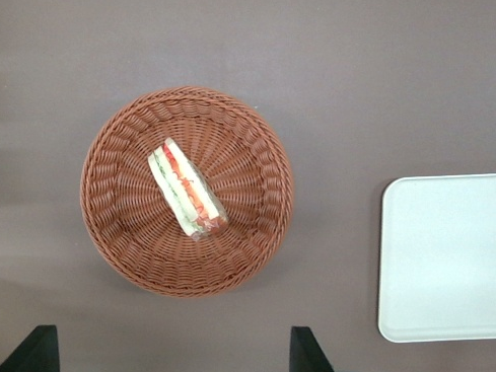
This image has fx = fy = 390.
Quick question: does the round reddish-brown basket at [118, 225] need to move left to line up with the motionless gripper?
nope
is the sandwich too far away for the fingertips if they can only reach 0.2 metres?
yep
